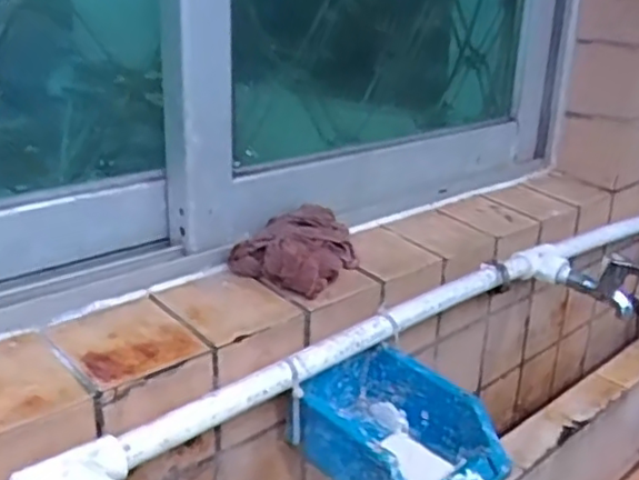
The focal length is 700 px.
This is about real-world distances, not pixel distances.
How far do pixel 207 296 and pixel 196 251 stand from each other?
0.177 feet

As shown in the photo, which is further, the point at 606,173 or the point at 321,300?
the point at 606,173

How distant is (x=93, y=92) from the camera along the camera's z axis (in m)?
0.609

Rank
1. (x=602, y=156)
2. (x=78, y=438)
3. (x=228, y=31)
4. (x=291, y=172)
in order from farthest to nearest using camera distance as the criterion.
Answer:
(x=602, y=156) > (x=291, y=172) > (x=228, y=31) > (x=78, y=438)

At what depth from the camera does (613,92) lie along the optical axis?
1041 mm

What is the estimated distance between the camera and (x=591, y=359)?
1.191m

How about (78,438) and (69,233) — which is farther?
(69,233)

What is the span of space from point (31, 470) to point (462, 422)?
37.0 cm

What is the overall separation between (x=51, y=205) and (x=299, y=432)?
0.959 feet

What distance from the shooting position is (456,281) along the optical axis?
30.32 inches

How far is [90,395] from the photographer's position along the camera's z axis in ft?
1.633

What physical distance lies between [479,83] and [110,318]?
2.240 feet

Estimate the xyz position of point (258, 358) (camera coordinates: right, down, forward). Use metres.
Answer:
(-0.053, 0.103, 0.609)

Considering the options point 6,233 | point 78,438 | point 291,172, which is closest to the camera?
point 78,438

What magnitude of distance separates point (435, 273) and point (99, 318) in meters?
0.356

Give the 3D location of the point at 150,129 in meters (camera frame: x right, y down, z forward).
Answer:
(-0.155, -0.102, 0.641)

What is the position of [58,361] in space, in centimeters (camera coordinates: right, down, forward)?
(-19.8, 9.2, 52.3)

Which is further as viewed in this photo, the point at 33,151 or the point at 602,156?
the point at 602,156

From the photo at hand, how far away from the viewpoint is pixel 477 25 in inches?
43.50

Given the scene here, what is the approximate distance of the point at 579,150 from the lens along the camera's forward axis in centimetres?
106.3

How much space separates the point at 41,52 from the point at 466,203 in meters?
0.568

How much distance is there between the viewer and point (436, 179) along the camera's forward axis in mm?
912

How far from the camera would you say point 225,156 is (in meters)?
0.668
